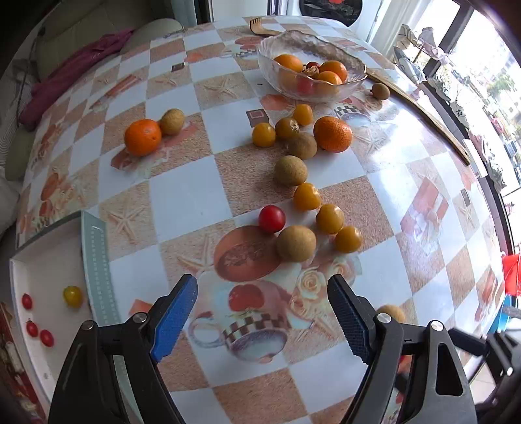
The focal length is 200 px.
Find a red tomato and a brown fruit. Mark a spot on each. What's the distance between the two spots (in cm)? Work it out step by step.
Red tomato: pixel (272, 218), depth: about 14.3 cm
Brown fruit: pixel (296, 243), depth: about 13.3 cm
Offset across the image: about 2.3 cm
Depth offset = 14.3 - 13.3 = 1.0 cm
Straight-line distance = sqrt(offset across the image^2 + depth offset^2) = sqrt(2.3^2 + 1.0^2) = 2.5 cm
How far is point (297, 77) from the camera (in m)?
0.15
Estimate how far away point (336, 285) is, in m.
0.10
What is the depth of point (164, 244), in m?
0.15
